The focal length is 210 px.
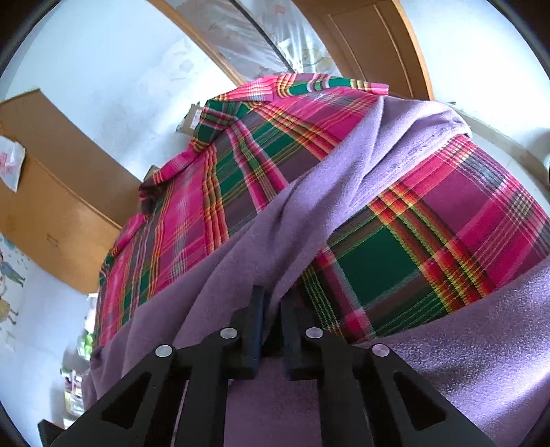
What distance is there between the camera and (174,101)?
1040 mm

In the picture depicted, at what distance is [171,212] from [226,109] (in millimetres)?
247

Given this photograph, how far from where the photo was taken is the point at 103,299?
1.313ft

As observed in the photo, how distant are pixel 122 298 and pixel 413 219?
445mm

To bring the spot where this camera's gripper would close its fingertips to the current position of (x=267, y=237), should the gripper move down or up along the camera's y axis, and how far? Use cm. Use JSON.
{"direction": "up", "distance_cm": 3.5}

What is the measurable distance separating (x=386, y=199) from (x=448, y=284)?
6.9 centimetres

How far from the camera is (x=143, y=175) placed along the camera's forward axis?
4.262ft

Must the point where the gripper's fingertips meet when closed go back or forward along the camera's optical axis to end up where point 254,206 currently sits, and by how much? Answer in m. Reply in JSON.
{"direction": "forward", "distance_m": 0.074}

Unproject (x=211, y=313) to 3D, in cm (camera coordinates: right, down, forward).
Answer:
(-4.0, 5.0, 12.6)

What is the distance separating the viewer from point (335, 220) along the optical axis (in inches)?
4.84

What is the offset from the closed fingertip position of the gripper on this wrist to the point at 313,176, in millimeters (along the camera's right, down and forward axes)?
(25, -75, 4)

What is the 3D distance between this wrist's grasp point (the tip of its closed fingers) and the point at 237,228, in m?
0.092

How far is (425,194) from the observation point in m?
0.108

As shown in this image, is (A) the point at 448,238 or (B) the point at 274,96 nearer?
(A) the point at 448,238

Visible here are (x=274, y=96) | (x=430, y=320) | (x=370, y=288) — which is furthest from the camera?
(x=274, y=96)

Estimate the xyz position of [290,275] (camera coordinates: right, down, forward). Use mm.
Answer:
(10, 23, 121)

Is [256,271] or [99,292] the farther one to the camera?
[99,292]

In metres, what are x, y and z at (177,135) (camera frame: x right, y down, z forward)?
(-0.647, -0.675, 1.200)

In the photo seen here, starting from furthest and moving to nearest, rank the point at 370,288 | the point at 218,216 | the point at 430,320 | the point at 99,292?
the point at 99,292 > the point at 218,216 > the point at 370,288 > the point at 430,320

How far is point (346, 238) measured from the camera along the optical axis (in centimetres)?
12.8

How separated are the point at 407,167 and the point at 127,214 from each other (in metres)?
1.315

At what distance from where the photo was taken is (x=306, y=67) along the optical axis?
1318mm

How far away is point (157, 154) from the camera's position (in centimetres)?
123.9

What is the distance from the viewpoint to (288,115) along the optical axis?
284 mm

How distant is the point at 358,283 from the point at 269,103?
0.394 m

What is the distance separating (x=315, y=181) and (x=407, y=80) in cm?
117.9

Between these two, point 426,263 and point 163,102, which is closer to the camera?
point 426,263
